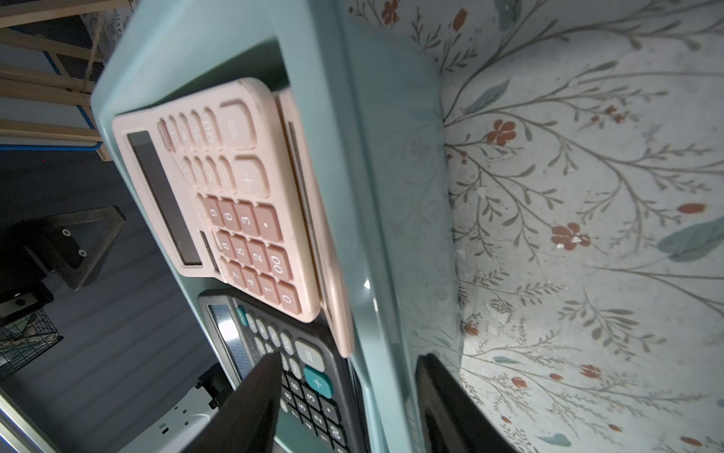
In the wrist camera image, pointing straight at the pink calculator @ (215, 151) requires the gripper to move up.
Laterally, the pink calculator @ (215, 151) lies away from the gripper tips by 69 mm to the left.
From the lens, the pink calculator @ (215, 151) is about 128 mm away.
